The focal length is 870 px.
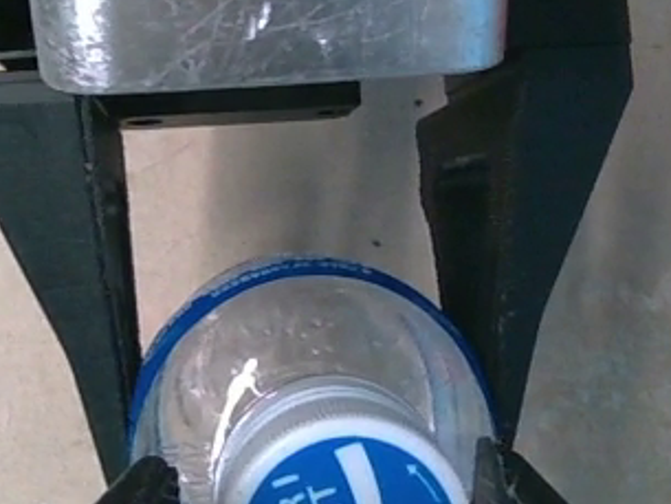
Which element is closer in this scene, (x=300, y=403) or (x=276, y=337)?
(x=300, y=403)

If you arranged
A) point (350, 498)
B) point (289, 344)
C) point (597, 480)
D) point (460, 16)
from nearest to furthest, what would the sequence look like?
point (460, 16) → point (350, 498) → point (289, 344) → point (597, 480)

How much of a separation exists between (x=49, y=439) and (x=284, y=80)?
20.4 cm

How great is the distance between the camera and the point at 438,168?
6.86 inches

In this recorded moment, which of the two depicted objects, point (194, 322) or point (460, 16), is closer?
point (460, 16)

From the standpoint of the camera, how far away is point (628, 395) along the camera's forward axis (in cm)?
27.4

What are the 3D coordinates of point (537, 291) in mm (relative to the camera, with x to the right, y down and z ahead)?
(34, 6, 146)

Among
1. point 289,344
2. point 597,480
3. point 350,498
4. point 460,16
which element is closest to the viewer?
point 460,16

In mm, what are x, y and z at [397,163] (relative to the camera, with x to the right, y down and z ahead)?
(19, -27, 267)

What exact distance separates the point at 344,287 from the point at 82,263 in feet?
0.135

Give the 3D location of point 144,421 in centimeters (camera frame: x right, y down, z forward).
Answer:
(-3.0, 2.7, 13.7)

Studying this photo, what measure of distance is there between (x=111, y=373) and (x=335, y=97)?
0.235ft

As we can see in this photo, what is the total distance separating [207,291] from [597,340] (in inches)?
6.67

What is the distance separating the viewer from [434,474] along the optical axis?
0.099m

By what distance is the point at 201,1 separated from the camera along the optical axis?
67 millimetres

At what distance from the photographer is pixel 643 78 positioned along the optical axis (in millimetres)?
280

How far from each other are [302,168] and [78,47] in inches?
7.69

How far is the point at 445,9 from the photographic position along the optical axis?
0.233 feet

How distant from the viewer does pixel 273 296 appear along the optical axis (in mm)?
135

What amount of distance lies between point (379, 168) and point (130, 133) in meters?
0.076

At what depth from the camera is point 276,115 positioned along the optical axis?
0.597 ft

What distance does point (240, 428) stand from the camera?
10.7cm

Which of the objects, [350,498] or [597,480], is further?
[597,480]
